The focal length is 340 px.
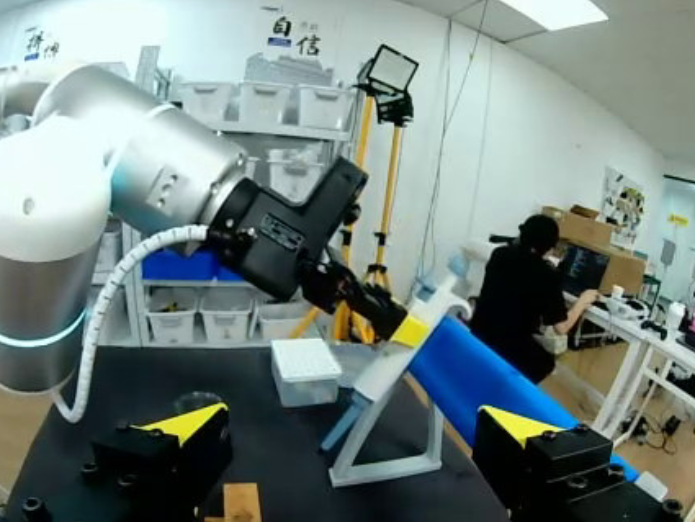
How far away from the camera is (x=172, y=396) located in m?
0.518

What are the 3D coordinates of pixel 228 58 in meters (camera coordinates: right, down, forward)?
(-0.796, -1.371, 1.928)

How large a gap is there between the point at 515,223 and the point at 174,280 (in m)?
2.810

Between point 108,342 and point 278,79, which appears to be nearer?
point 108,342

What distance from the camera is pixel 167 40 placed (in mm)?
1761

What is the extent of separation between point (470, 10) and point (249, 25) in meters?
1.622

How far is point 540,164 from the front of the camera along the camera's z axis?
285.1 centimetres

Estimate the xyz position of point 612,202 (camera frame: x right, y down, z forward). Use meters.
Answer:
(3.222, -0.804, 3.278)

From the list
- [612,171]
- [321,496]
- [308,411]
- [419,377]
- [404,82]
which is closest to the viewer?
[419,377]

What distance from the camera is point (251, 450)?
43.4cm

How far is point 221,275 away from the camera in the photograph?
5.717 ft

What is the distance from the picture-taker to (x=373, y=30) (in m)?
2.130

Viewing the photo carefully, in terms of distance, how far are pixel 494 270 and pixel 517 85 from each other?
2.108m

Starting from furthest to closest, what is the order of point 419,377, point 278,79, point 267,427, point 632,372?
1. point 278,79
2. point 632,372
3. point 267,427
4. point 419,377

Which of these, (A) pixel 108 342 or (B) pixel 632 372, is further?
(A) pixel 108 342

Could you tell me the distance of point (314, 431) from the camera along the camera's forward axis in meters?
0.497

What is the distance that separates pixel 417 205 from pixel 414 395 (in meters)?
2.115

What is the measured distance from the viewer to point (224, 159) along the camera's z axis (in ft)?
0.732

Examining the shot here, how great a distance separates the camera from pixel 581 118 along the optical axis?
9.442 feet

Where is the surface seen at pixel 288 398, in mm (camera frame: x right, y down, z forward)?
(-101, 230, 545)

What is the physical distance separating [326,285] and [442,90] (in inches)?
104.07

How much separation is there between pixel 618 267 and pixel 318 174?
2.631 m

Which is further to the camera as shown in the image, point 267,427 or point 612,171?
point 612,171
